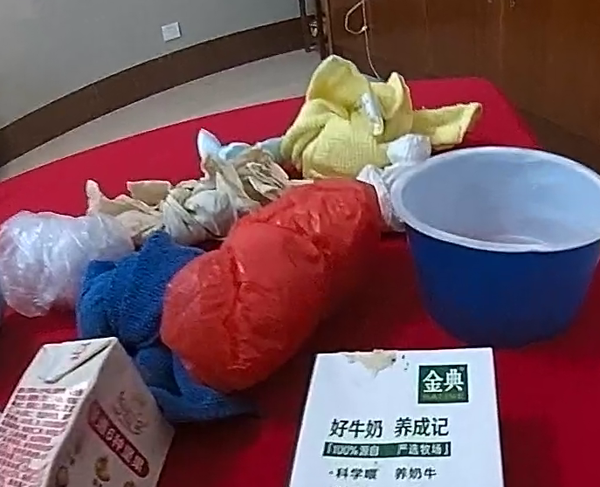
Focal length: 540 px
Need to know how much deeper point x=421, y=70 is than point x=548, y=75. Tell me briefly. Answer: Roughly 1.8 feet farther from the camera.
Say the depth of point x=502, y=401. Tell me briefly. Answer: That's 0.5 feet.
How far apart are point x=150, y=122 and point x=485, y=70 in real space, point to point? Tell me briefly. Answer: The distance is about 4.6 feet.
